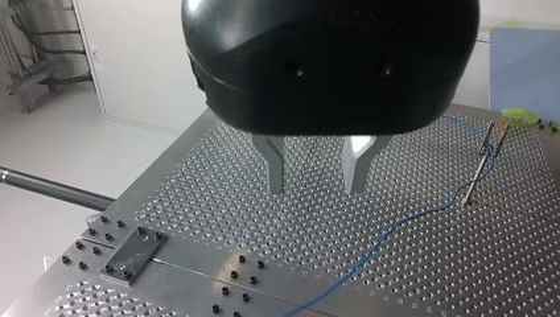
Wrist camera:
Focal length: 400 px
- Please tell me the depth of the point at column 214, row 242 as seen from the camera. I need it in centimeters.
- Approximately 63.5 cm.
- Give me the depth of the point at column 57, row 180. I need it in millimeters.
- Maybe 1778 mm.
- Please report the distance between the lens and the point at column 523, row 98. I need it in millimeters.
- That's 1131 mm.
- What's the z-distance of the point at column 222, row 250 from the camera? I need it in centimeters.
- Maybe 62.3 cm.
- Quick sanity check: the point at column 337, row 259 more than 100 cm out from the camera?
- no
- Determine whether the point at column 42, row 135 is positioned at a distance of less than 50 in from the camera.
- no
